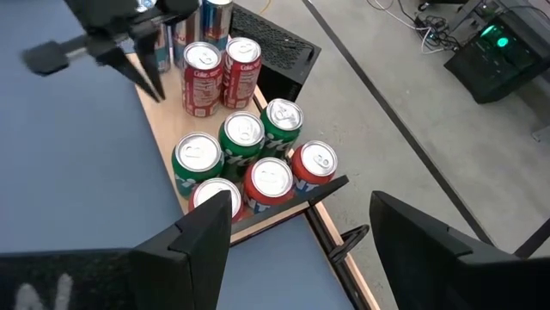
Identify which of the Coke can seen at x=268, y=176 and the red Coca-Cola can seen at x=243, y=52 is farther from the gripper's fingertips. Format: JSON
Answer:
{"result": "red Coca-Cola can"}
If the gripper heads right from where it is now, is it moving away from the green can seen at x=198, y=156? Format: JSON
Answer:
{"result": true}
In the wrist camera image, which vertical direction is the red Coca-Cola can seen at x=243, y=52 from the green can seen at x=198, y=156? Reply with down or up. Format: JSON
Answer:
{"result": "up"}
